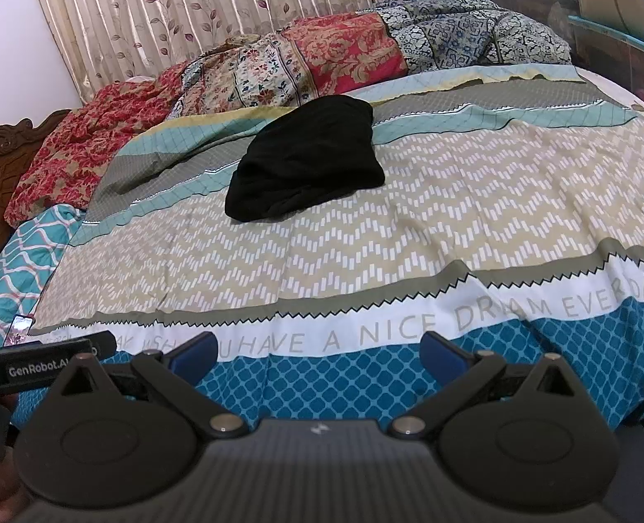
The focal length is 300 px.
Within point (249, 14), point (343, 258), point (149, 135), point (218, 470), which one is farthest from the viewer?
point (249, 14)

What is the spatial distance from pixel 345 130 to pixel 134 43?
4.417 ft

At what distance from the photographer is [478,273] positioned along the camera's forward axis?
0.743ft

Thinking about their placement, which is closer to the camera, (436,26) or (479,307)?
(479,307)

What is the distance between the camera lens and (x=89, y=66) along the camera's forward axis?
3.187 ft

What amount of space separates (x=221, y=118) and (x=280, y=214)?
0.421 metres

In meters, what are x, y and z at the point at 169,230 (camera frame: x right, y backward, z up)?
(-0.245, -0.454, 0.050)

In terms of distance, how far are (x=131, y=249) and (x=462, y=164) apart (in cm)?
52.4

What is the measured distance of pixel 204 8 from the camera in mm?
904

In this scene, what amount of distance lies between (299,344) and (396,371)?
85 millimetres

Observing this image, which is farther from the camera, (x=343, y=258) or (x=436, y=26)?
(x=436, y=26)

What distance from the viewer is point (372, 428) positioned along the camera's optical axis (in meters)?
0.056

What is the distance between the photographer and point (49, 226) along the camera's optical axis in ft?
2.042

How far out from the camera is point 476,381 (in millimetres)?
70

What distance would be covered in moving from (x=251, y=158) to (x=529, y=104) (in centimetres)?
48.5

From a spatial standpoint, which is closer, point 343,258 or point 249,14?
point 343,258

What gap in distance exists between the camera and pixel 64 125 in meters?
0.828

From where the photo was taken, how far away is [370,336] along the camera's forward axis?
23.0 cm

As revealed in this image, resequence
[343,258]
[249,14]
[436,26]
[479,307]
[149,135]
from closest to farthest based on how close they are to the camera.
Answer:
[479,307], [343,258], [436,26], [149,135], [249,14]

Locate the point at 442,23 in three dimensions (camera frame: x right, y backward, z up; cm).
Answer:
(30.9, -56.5, 60.0)

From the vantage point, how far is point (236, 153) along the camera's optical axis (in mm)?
599

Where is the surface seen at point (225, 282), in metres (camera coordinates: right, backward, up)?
(-0.109, -0.341, -0.024)

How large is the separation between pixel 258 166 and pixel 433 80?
45.5cm
